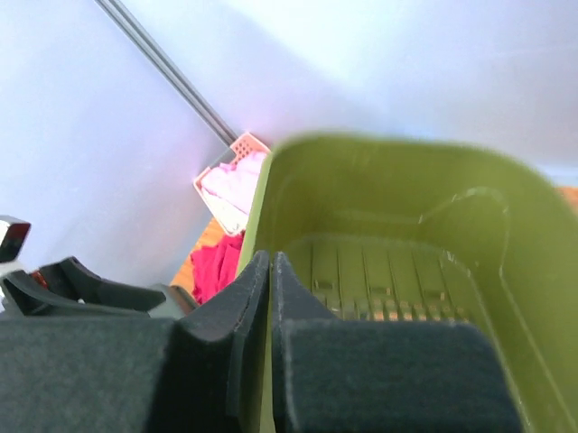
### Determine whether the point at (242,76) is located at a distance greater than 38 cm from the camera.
Yes

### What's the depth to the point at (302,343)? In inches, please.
1.3 in

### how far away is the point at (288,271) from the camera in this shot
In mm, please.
119 mm

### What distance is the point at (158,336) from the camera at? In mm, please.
35 mm

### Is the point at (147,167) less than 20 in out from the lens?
No

